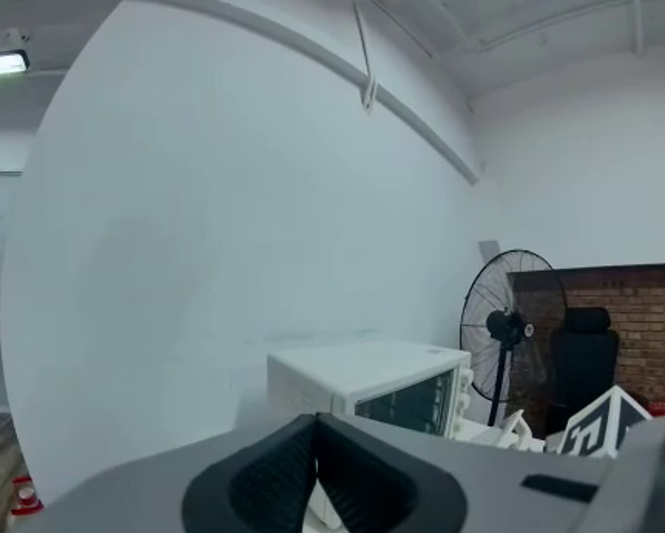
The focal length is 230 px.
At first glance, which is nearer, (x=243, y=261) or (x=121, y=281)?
(x=121, y=281)

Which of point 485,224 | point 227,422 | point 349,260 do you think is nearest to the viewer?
point 227,422

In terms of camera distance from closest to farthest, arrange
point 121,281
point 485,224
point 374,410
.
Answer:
point 121,281 < point 374,410 < point 485,224

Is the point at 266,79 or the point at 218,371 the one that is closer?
the point at 218,371

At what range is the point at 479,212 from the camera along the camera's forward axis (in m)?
1.711

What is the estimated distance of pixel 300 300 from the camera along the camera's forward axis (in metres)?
0.647

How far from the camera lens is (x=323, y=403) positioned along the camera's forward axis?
293 mm

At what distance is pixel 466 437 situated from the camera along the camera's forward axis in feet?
1.784

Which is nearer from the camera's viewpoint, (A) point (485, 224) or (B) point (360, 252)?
(B) point (360, 252)

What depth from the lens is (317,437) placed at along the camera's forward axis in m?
0.091

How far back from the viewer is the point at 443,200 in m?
1.311

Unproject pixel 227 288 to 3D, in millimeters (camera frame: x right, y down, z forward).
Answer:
(-251, 49, 521)

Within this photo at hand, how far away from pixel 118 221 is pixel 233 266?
0.931 ft

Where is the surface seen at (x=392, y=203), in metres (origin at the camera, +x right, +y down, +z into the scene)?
(0.254, -0.268, 0.972)

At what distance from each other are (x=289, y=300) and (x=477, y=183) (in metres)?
1.887

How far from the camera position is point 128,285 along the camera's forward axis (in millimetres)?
382

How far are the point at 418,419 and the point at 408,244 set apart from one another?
704 mm

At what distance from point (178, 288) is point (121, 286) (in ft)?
0.406

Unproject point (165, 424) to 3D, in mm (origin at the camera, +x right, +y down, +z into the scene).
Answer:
(-374, 351, 375)

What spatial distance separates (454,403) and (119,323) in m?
0.771

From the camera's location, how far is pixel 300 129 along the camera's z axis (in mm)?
709

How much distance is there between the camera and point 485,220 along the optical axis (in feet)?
5.488

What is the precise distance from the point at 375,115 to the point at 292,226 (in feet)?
2.410
